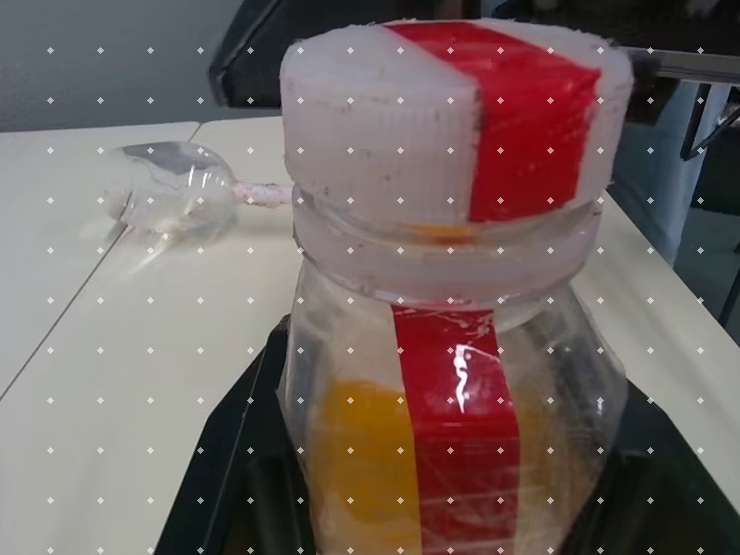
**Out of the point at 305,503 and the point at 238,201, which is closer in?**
point at 305,503

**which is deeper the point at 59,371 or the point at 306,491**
point at 59,371

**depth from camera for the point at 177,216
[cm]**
34.5

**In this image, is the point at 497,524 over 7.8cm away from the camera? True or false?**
false

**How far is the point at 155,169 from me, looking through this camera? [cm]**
33.4

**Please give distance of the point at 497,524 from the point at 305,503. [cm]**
2.5

